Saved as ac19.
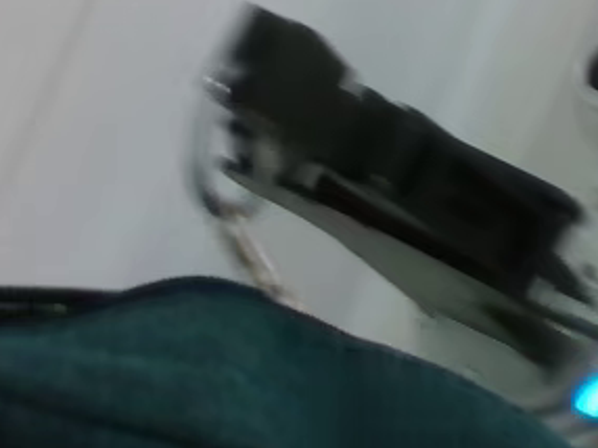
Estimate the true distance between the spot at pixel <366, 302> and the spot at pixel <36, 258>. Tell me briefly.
0.59 meters
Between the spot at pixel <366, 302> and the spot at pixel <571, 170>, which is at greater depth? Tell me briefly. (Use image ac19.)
The farther one is the spot at pixel <571, 170>.
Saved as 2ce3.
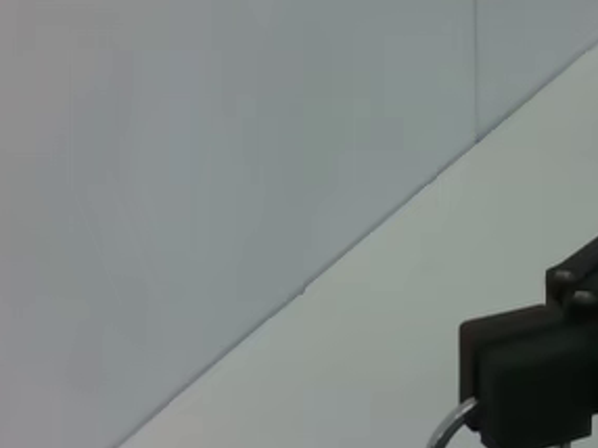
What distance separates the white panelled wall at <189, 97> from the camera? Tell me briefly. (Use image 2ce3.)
I'd estimate 0.49 meters.
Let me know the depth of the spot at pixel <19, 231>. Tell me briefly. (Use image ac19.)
Its depth is about 0.76 meters.
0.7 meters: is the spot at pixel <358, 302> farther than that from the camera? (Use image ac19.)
yep
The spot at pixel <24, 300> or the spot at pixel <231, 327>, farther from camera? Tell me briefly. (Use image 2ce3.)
That would be the spot at pixel <231, 327>.
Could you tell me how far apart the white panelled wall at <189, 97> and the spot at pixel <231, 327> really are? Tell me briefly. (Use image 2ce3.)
approx 0.12 meters
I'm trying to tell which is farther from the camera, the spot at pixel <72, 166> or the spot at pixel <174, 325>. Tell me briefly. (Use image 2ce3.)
It's the spot at pixel <174, 325>.
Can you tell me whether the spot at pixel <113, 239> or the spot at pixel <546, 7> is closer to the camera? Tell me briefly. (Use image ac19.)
Going with the spot at pixel <113, 239>.
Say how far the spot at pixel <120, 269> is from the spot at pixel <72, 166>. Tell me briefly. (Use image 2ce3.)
About 0.05 meters apart.
